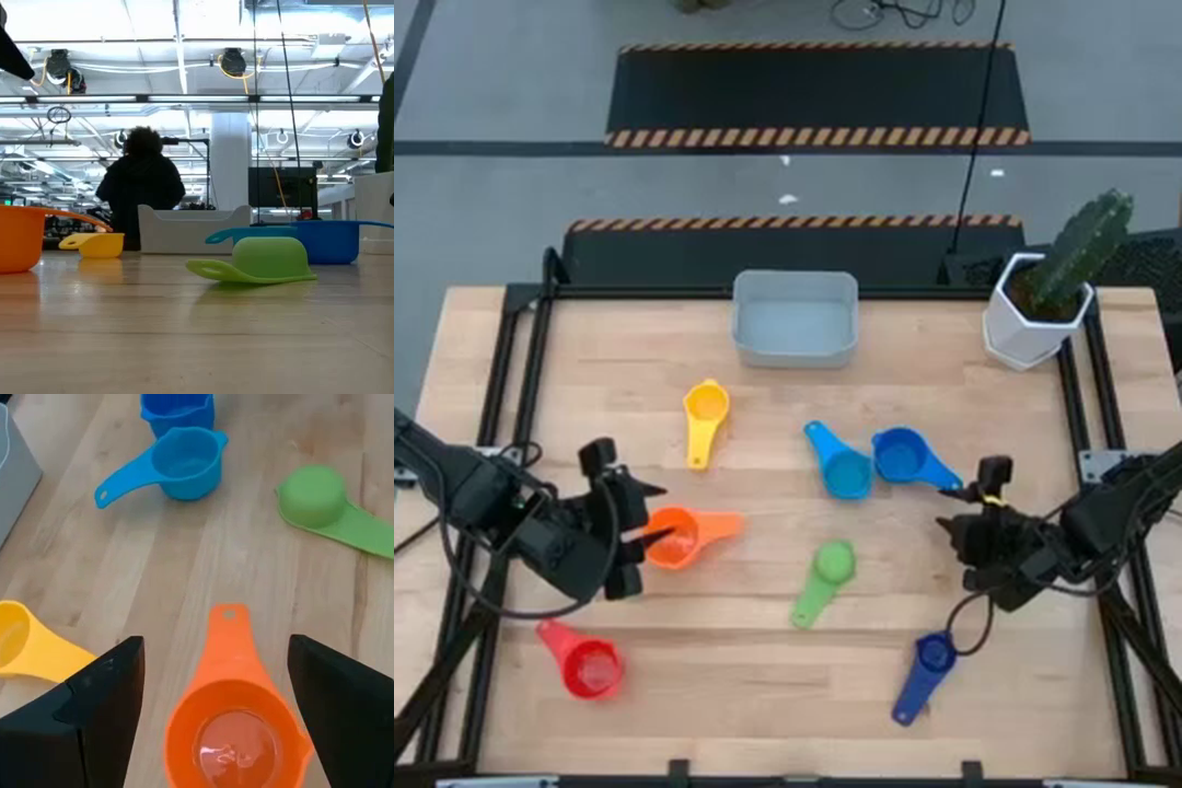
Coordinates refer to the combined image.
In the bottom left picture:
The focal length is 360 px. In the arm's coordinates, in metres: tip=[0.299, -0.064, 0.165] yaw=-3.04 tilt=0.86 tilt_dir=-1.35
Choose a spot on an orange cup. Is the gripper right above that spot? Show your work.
Orange cup: pixel (237, 736)
Where the gripper would land: (234, 732)
Error right in the image ~ 0.002 m
Error up in the image ~ -0.002 m
Image right, in the arm's axes = (cos(yaw), sin(yaw)) = (cos(-3.04), sin(-3.04)) = (-0.995, -0.101)
Image up, in the arm's axes = (-sin(yaw), cos(yaw)) = (0.101, -0.995)
Move = error right * image right + error up * image up = 0.002 * (-0.995, -0.101) + (-0.002) * (0.101, -0.995) = (-0.002, 0.002) m
Goal = tip + move = (0.299, -0.064) + (-0.002, 0.002) = (0.297, -0.062) m
Distance to move = sqrt((-0.002)**2 + 0.002**2) = 0.003 m
Lined up (within 0.02 m)? 0.003 < 0.02, so yes
